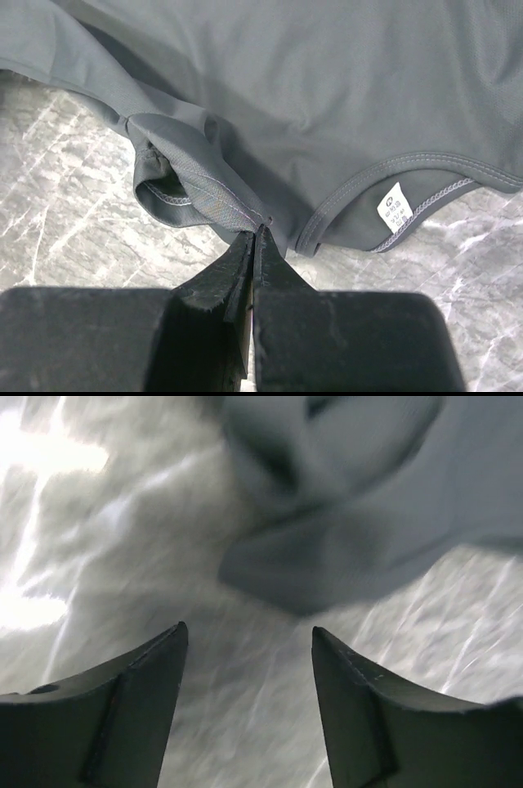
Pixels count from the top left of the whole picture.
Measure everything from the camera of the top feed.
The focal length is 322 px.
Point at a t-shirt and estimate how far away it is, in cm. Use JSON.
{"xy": [327, 91], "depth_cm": 23.6}
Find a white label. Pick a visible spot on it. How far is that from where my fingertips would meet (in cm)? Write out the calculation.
Where the fingertips would meet: at (256, 234), depth: about 14.9 cm
White label: at (394, 205), depth: about 23.1 cm
Forward = object depth - fingertip depth = 23.1 - 14.9 = 8.2 cm
Right of the fingertips: about 9.7 cm
Down from the fingertips: about -1.1 cm
Straight-line distance = sqrt(forward^2 + right^2 + down^2) = sqrt(8.2^2 + 9.7^2 + (-1.1)^2) = 12.7 cm
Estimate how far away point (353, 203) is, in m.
0.239
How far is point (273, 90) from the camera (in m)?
0.246
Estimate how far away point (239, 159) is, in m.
0.255
